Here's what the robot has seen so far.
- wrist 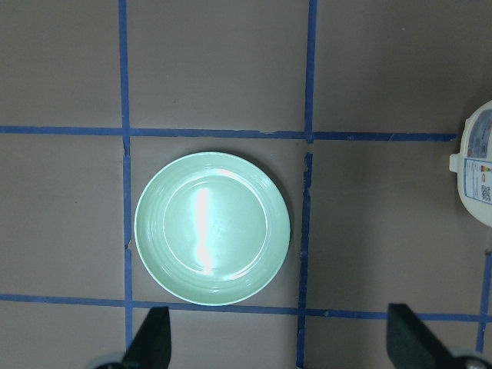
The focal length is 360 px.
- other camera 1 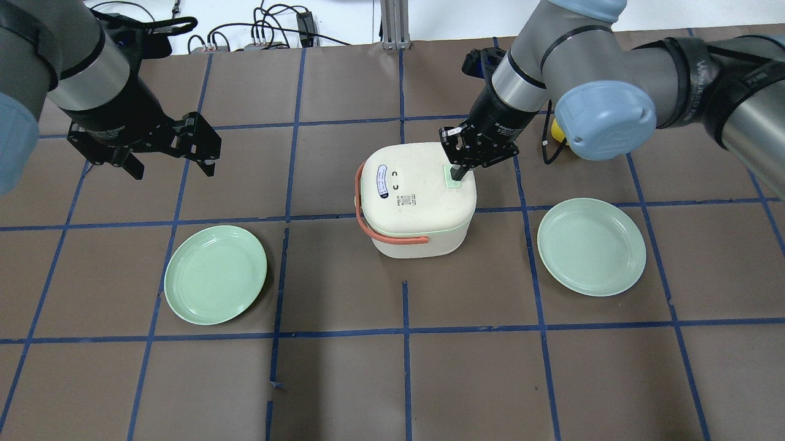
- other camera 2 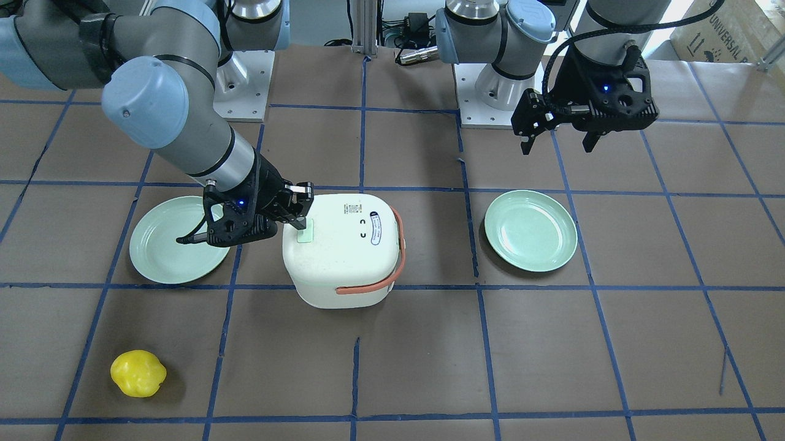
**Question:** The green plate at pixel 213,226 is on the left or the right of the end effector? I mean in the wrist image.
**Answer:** left

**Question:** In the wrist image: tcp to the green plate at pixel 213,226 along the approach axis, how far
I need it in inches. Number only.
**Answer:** 12.5

